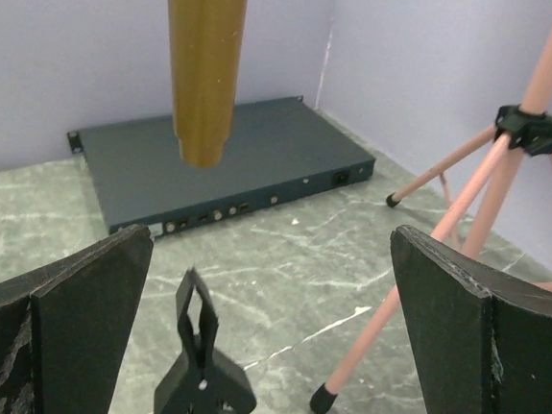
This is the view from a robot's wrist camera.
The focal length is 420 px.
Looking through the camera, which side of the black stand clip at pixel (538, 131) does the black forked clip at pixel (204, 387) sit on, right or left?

left

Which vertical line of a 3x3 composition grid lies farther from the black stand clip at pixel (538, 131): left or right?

left

